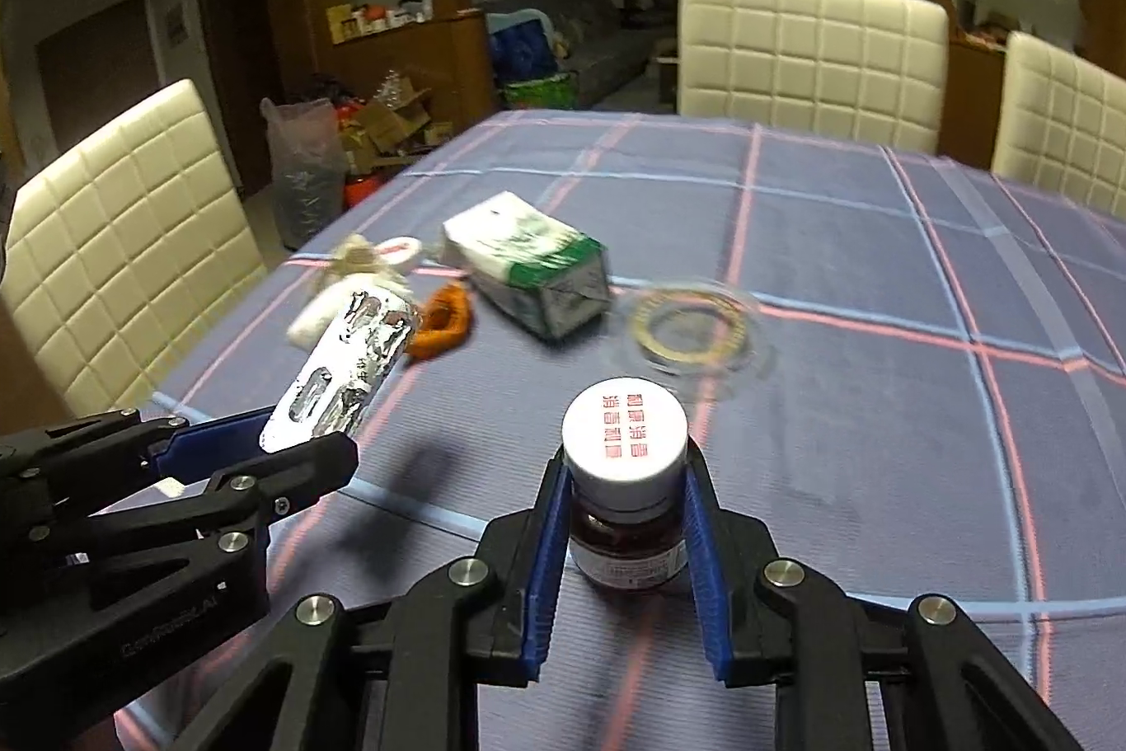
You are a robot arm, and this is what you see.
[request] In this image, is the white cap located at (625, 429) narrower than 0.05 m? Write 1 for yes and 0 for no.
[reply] 1
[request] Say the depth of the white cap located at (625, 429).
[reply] 11.5 cm
